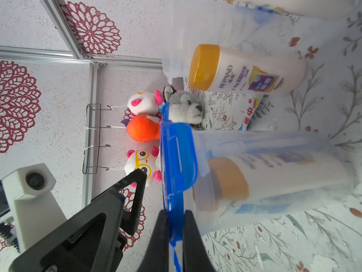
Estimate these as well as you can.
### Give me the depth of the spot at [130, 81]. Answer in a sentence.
It's 0.666 meters away.

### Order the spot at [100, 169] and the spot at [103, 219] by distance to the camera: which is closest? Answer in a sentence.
The closer one is the spot at [103, 219].

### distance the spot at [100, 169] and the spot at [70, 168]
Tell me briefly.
About 0.107 meters.

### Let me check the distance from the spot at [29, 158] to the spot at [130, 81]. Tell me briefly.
Looks like 0.459 meters.

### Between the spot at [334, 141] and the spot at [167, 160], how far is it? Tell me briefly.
0.156 meters or so.

